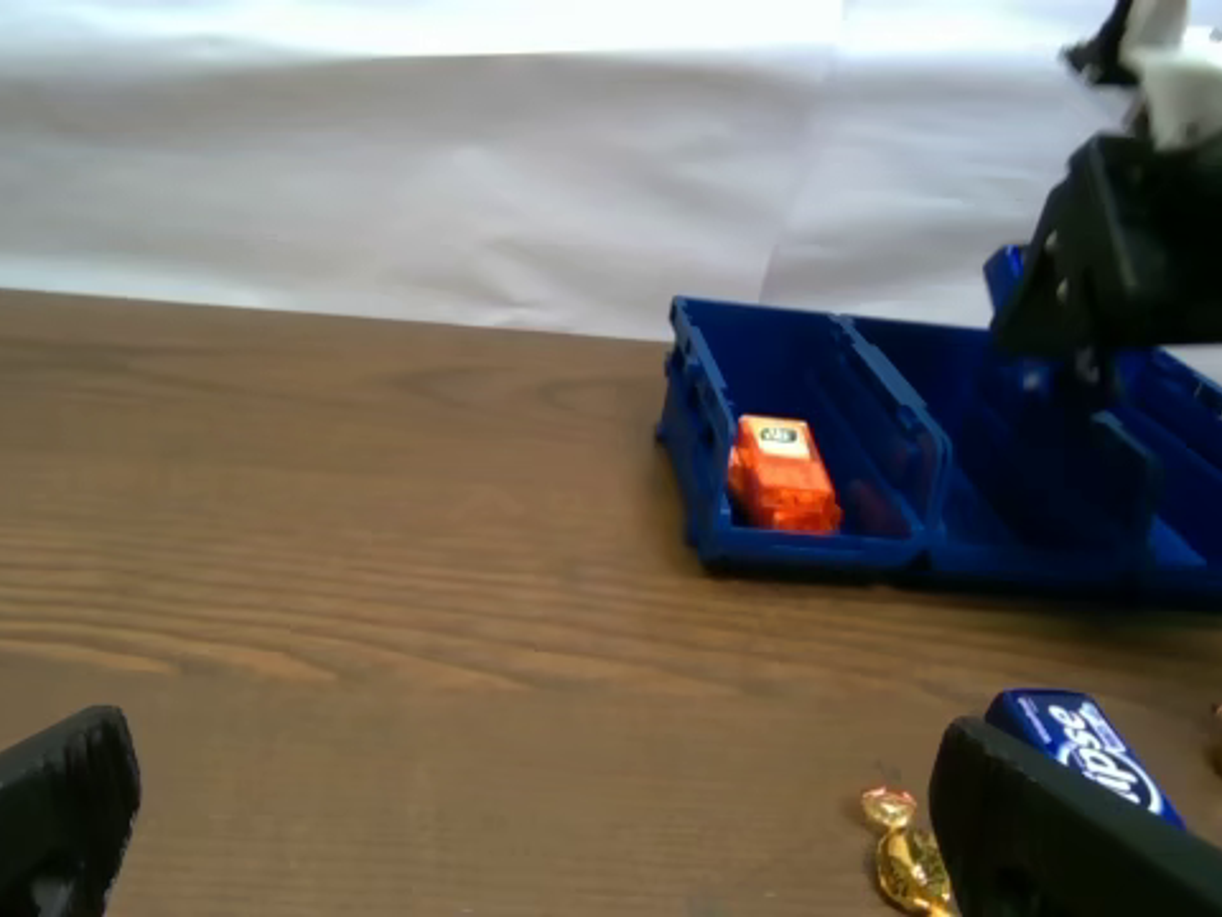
(1) Which half of the photo would you search to find the gold-wrapped candy at (910,869), left or right?
Solution: right
(2) If the camera may only move in a straight line, which of the orange candy at (780,485) or the gold-wrapped candy at (910,869) is the shorter trip to bump?
Solution: the gold-wrapped candy
(3) If I poke the gold-wrapped candy at (910,869) on its left side, will it slide toward the centre of the photo?
Solution: no
(4) If the gold-wrapped candy at (910,869) is ranked as less distant from the camera than the orange candy at (780,485), is that ranking wrong or correct?
Solution: correct
